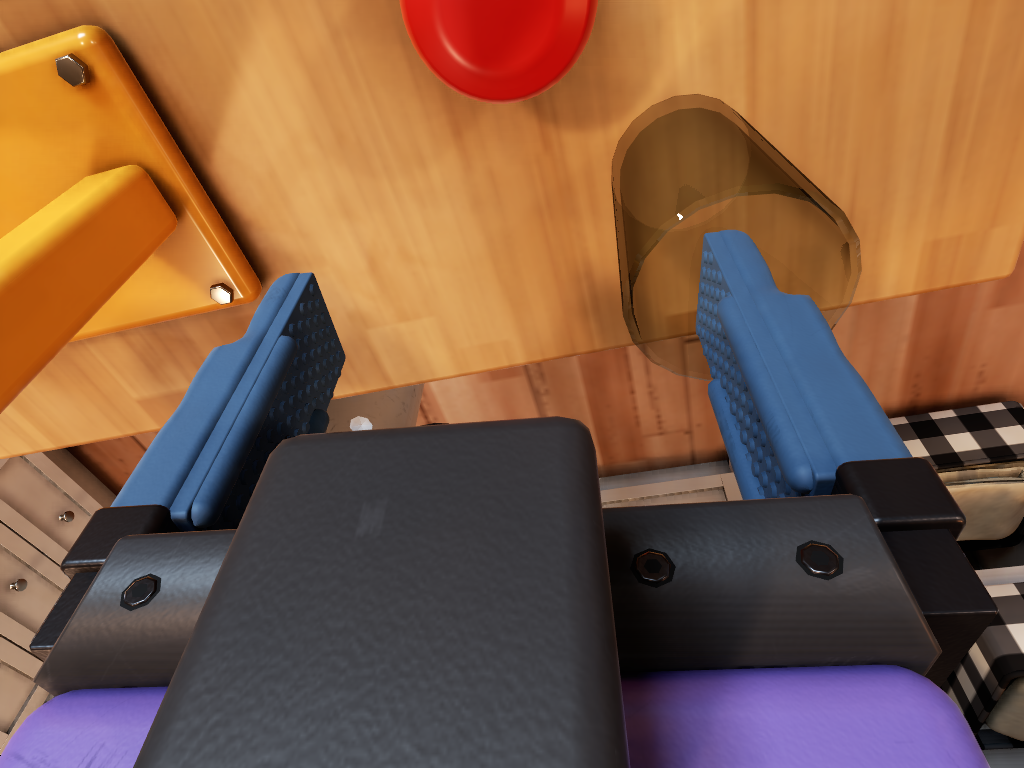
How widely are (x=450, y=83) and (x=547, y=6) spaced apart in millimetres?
39

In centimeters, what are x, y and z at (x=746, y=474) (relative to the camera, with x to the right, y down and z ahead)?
(4.5, 1.7, 11.6)

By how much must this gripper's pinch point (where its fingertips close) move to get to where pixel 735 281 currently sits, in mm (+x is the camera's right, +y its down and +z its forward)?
(47, 0, -31)

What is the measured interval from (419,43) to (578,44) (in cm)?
5.0

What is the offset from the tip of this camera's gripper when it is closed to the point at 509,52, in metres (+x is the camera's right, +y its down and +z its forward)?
(0.000, -0.082, 0.034)

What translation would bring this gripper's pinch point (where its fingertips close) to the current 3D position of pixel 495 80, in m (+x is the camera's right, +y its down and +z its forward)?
(-0.005, -0.076, 0.040)

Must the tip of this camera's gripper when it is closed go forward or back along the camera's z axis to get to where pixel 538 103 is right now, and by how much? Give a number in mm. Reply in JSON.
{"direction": "forward", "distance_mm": 102}

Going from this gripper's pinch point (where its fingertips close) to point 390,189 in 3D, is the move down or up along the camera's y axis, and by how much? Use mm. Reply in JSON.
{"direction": "up", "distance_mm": 70}

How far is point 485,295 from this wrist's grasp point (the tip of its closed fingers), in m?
0.169

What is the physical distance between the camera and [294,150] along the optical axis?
0.275m

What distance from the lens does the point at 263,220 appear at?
298 millimetres

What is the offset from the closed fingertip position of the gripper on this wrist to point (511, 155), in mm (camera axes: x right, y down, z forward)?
(0, -81, 117)

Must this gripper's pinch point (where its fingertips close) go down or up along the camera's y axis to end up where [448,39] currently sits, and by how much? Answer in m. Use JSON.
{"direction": "up", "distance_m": 0.085}

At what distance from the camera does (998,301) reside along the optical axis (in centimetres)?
135.8

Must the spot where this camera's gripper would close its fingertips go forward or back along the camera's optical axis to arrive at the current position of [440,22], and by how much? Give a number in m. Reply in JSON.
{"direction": "forward", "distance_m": 0.029}

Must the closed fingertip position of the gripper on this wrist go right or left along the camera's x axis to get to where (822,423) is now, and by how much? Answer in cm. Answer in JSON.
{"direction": "right", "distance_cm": 4.8}

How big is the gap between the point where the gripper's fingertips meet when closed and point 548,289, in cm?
16.6

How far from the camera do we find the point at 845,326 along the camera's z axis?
1.414 meters

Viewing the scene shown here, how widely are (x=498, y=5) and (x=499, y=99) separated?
28 mm

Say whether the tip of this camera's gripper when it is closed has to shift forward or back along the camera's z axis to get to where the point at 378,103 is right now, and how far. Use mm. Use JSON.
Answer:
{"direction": "forward", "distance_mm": 104}
